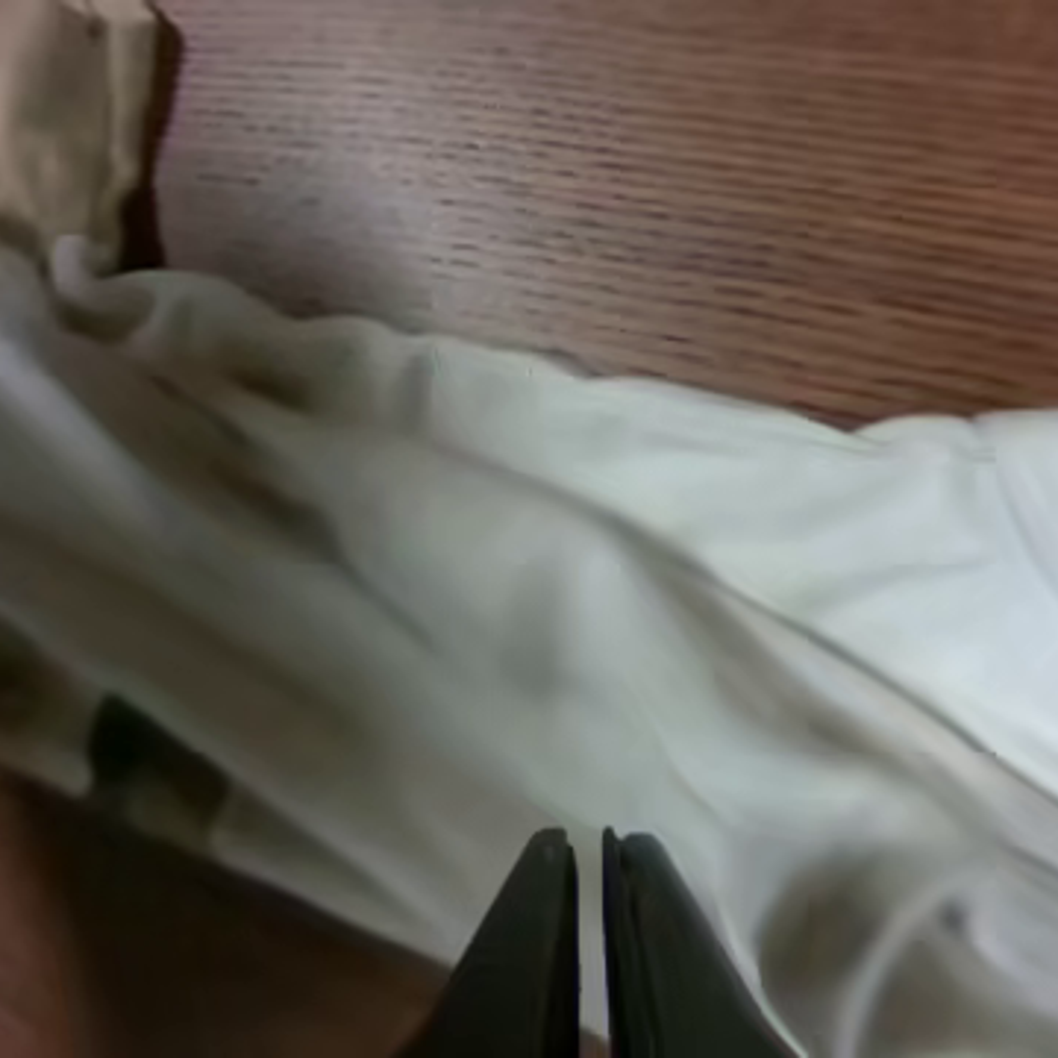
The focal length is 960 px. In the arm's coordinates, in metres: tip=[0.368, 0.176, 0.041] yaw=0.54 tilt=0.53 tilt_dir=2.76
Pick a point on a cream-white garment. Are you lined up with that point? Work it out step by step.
Cream-white garment: at (498, 598)
Spot straight below the gripper: (718, 762)
Error right in the image: about -0.035 m
Error up in the image: about 0.023 m
Image right, in the arm's axes = (cos(yaw), sin(yaw)) = (cos(0.54), sin(0.54)) = (0.858, 0.514)
Image up, in the arm's axes = (-sin(yaw), cos(yaw)) = (-0.514, 0.858)
Move = error right * image right + error up * image up = -0.035 * (0.858, 0.514) + 0.023 * (-0.514, 0.858) = (-0.042, 0.002) m
Goal = tip + move = (0.368, 0.176) + (-0.042, 0.002) = (0.326, 0.178) m
Length of the move = sqrt((-0.042)^2 + 0.002^2) = 0.042 m
Lined up (within 0.02 m)? 0.042 >= 0.02, so no
